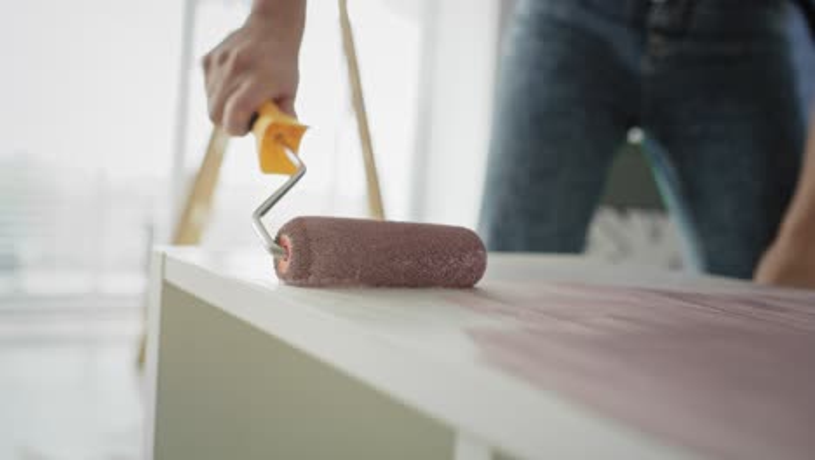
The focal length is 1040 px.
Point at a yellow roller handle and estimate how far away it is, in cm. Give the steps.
Pixel: (277, 140)
Edges: (272, 103), (279, 173)
Apparent size = sqrt((279 - 272)^2 + (173 - 103)^2) = 70 px
Physical size ≈ 4.2 cm
Depth = focal length * physical size / apparent size = 1040 * 4.2 / 70 = 62.4 cm
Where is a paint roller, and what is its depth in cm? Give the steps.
Pixel: (354, 237)
Edges: (260, 164), (471, 286)
Apparent size = sqrt((471 - 260)^2 + (286 - 164)^2) = 244 px
Physical size ≈ 12.7 cm
Depth = focal length * physical size / apparent size = 1040 * 12.7 / 244 = 54.1 cm
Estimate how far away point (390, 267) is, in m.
0.542
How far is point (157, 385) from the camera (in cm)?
64.8
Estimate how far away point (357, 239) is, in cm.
53.5
